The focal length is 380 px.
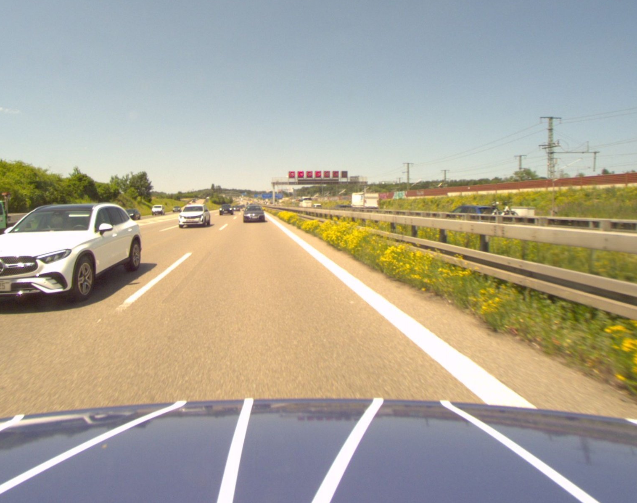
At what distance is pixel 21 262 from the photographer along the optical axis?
198 inches

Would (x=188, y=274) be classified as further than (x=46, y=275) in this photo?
Yes

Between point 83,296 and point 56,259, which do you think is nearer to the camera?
point 56,259

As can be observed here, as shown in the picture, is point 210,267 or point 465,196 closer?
point 210,267

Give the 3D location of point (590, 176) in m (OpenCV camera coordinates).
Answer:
(27.86, -8.32, 45.96)

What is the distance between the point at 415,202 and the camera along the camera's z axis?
3232 inches

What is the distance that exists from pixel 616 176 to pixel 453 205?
22486 millimetres

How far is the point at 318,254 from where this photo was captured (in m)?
12.2

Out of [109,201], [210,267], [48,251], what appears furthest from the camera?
[109,201]

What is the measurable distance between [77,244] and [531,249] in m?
6.62

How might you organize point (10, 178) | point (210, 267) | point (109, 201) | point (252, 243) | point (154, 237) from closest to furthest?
point (210, 267), point (252, 243), point (154, 237), point (10, 178), point (109, 201)

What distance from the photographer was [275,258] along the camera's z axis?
37.7 feet

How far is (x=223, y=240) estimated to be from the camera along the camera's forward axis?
1683 cm

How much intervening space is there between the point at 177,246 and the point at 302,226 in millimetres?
8487

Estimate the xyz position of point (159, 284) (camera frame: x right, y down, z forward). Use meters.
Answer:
(-3.44, 0.72, 7.80)

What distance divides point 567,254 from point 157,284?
683cm

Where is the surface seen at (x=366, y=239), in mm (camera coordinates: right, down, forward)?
(1062, -335, 10107)

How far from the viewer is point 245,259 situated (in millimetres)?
11147

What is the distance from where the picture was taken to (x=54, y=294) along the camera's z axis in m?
5.21

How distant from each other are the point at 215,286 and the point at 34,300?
10.8 feet

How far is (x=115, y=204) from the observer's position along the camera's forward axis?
218ft

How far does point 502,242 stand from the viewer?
585cm

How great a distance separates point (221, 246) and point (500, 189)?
56090 mm
